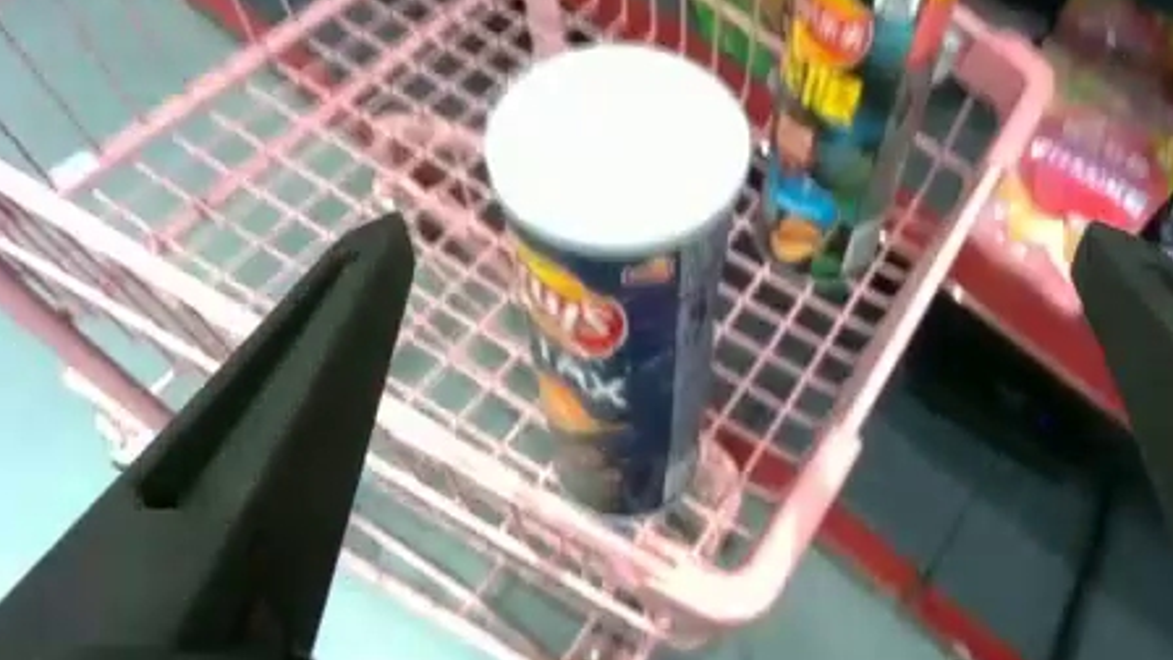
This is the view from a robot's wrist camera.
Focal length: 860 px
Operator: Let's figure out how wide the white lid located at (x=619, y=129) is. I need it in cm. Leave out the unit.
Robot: 6.6
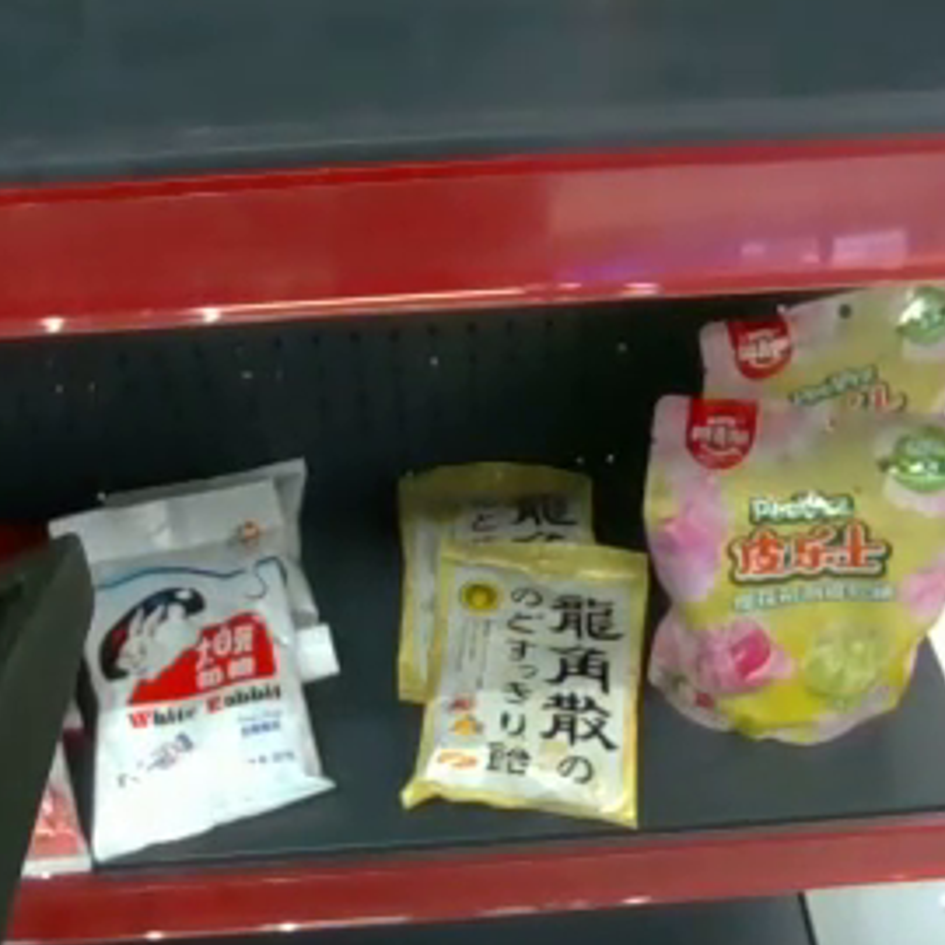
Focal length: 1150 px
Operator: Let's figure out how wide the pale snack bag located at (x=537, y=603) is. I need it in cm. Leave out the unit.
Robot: 12.3
